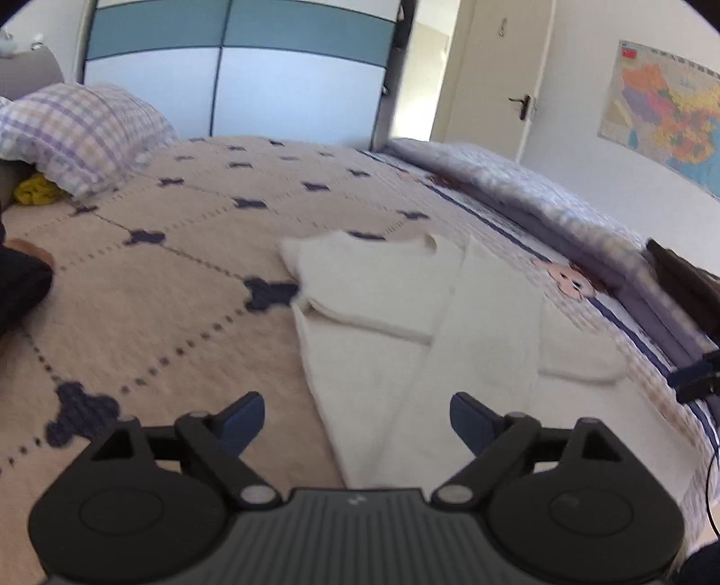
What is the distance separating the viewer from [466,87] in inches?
80.39

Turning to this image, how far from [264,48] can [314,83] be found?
1.078 feet

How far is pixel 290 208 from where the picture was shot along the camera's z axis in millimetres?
528

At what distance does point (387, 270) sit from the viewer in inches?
14.45

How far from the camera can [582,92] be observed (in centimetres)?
134.6

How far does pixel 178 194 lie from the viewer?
1.699 ft

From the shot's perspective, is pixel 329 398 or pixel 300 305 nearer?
pixel 329 398

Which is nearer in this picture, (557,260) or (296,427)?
(296,427)

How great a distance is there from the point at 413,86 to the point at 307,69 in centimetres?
169.5

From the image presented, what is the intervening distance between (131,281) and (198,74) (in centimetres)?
150.4

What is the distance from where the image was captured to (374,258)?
0.382m

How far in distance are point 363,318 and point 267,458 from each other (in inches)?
5.59

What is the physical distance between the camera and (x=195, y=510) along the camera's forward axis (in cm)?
5.0

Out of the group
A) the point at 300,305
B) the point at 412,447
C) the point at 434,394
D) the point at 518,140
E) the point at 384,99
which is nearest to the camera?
the point at 412,447

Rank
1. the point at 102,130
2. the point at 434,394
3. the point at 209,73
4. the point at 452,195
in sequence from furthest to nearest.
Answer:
1. the point at 209,73
2. the point at 452,195
3. the point at 102,130
4. the point at 434,394

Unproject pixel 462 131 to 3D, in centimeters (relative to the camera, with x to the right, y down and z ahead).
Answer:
(81.5, -142.5, 221.2)

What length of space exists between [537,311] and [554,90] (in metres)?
2.130

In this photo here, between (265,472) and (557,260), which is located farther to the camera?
(557,260)

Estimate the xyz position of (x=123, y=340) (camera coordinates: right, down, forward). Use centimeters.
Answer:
(-18.6, 1.9, 22.2)

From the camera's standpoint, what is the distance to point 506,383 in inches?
9.78

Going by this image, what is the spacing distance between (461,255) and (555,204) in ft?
1.229

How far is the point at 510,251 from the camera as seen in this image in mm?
538

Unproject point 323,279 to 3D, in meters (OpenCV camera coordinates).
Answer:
(-0.030, -0.034, 0.312)
